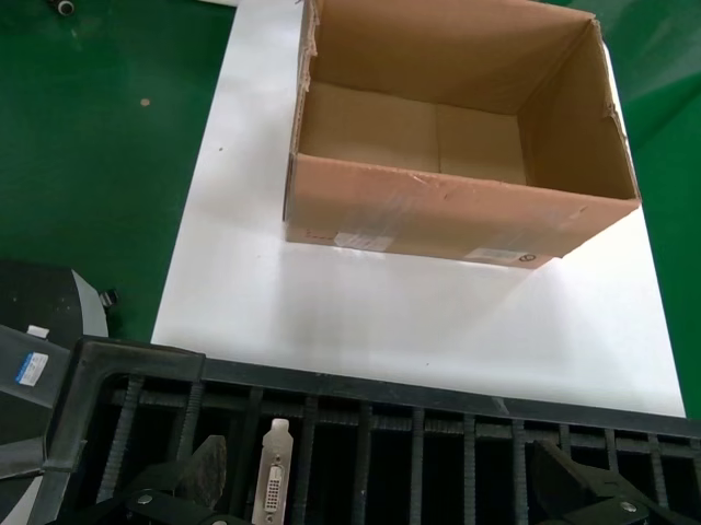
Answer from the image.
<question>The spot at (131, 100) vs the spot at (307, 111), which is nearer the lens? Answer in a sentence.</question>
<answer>Between the spot at (131, 100) and the spot at (307, 111), the one closer to the camera is the spot at (307, 111).</answer>
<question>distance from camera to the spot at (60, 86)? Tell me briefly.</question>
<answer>The depth of the spot at (60, 86) is 123.9 centimeters.</answer>
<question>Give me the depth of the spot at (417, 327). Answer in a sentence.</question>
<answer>In this image, the depth of the spot at (417, 327) is roughly 46.9 centimeters.</answer>
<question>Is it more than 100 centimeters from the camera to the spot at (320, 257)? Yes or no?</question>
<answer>no</answer>
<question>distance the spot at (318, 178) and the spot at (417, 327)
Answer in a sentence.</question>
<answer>The spot at (318, 178) and the spot at (417, 327) are 20.8 centimeters apart.</answer>
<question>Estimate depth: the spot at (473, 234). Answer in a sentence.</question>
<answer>Relative to the camera, the spot at (473, 234) sits at a depth of 43.4 centimeters.</answer>
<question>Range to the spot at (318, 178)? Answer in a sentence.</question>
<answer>Relative to the camera, the spot at (318, 178) sits at a depth of 35.1 centimeters.</answer>
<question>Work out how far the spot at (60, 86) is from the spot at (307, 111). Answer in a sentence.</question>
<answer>The spot at (60, 86) and the spot at (307, 111) sit about 110.6 centimeters from each other.</answer>
